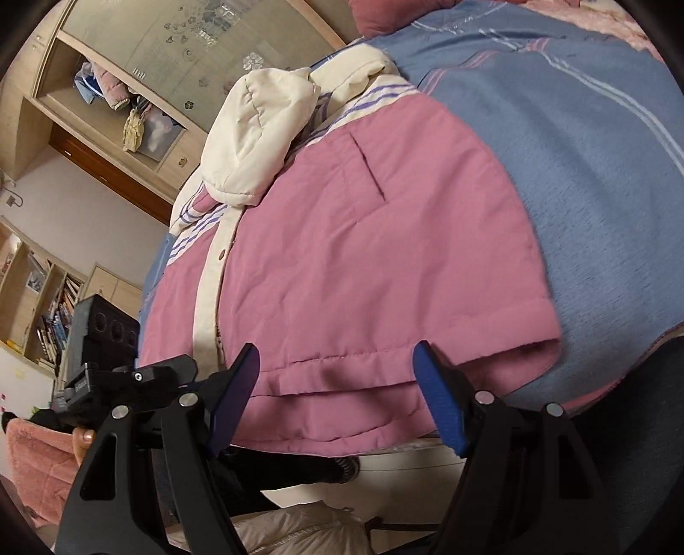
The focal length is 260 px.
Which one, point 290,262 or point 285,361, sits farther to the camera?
point 290,262

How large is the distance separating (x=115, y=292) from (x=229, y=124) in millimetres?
1606

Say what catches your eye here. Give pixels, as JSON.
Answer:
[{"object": "blue cover", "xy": [599, 171]}]

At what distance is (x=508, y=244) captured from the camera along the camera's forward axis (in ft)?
0.35

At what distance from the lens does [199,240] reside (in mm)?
390

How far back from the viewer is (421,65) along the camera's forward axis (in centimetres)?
26.5

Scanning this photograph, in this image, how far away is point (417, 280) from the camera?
0.13 meters

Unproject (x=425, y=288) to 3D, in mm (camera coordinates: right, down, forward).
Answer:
(44, 5, 128)

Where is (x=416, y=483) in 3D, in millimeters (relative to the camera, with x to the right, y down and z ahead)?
(196, 517, 496)

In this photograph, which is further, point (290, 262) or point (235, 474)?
point (235, 474)

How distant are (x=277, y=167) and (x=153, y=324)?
322 millimetres

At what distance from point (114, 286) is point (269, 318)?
177.0cm

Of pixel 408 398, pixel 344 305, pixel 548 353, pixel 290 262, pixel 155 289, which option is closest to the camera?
pixel 548 353

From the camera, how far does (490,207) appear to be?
0.12 metres

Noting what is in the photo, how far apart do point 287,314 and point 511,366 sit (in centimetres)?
14.3

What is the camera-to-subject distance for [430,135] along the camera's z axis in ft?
0.55

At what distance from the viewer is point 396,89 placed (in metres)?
0.25

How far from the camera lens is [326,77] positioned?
34.0 centimetres
